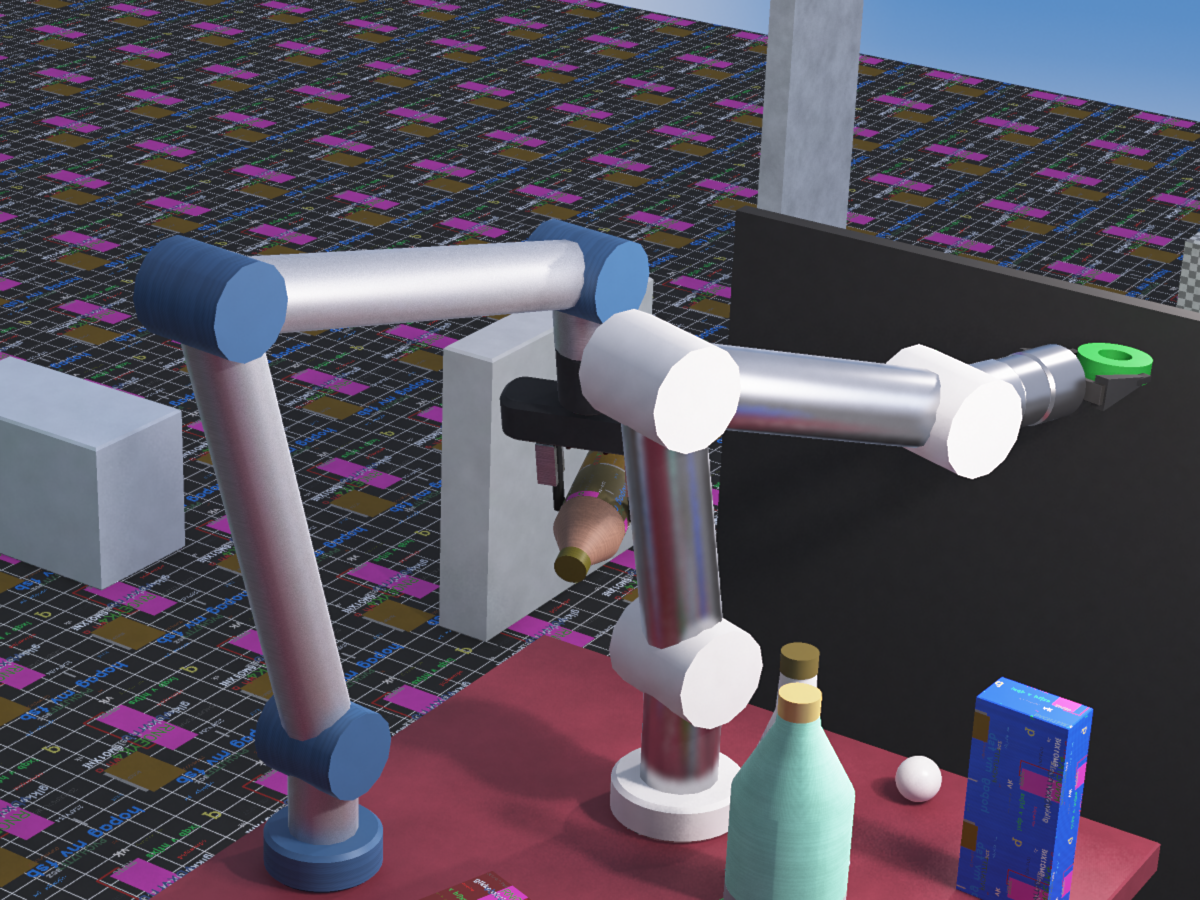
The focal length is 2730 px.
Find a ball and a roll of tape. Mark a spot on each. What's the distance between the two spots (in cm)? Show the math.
Ball: pixel (918, 779), depth ≈ 235.1 cm
Roll of tape: pixel (1112, 360), depth ≈ 249.0 cm
Offset across the image ≈ 41.4 cm
Depth offset = 249.0 − 235.1 = 13.9 cm
Straight-line distance = √(offset across the image² + depth offset²) = √(41.4² + 13.9²) = 43.7 cm
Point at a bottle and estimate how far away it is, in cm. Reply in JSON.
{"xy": [591, 516], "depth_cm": 238.9}
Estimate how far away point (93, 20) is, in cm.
721.2
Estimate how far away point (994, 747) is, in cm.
218.0
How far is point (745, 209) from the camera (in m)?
2.778
